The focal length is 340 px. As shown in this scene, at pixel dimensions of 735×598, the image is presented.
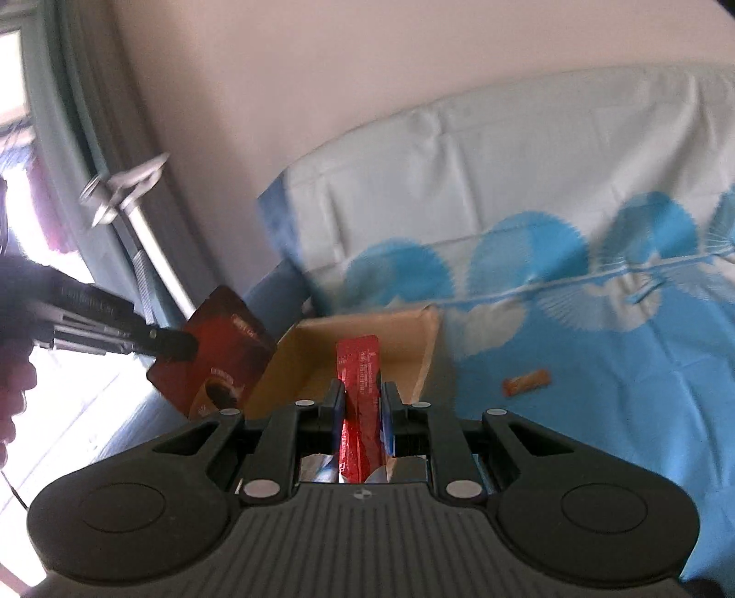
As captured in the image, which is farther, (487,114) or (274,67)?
(274,67)

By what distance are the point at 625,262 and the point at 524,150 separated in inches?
12.29

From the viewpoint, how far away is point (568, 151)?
1.796 ft

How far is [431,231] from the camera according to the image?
0.71m

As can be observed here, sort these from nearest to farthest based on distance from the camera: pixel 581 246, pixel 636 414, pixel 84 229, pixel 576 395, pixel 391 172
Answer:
pixel 636 414 < pixel 576 395 < pixel 581 246 < pixel 391 172 < pixel 84 229

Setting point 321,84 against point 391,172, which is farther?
point 321,84

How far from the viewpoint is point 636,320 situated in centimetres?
46.3

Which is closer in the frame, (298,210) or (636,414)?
(636,414)

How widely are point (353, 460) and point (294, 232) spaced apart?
0.75 m

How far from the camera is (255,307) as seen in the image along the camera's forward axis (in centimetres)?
74.9

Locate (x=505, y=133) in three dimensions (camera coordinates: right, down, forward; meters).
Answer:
(0.283, -0.350, 0.586)

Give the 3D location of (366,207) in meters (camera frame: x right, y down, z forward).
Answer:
(0.006, -0.223, 0.738)

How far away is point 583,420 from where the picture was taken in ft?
1.24

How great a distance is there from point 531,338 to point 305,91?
2.689 feet

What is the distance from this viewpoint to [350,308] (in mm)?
830

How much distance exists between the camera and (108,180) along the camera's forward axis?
0.67 m

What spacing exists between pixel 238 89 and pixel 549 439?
3.644ft

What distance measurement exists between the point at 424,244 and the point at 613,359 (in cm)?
44.6

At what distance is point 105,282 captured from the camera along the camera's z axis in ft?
3.29

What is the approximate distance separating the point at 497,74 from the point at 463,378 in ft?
2.24

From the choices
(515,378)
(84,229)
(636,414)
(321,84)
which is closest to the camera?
(636,414)

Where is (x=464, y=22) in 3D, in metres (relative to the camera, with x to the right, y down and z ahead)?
(0.239, -0.678, 0.579)

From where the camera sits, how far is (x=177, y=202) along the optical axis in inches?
41.32
